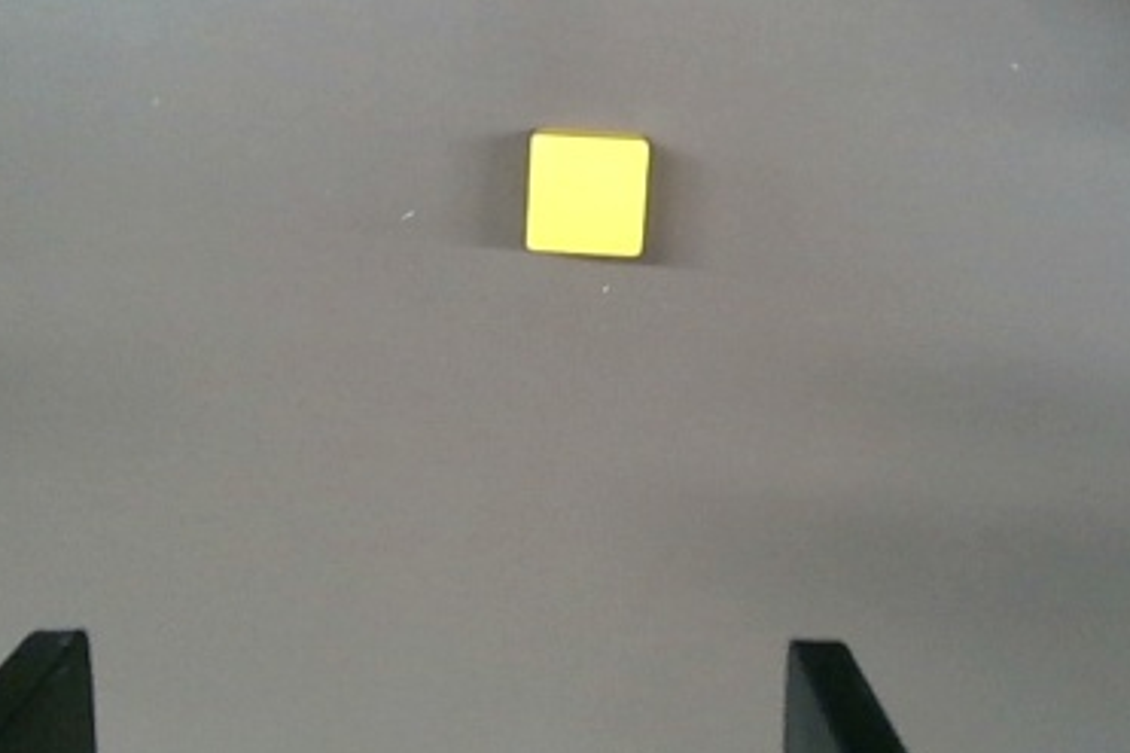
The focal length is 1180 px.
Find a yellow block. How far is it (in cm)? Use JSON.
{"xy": [586, 175], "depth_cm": 50.5}
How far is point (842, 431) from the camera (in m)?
0.564
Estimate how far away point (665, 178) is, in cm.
55.1
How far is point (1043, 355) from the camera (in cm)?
55.1
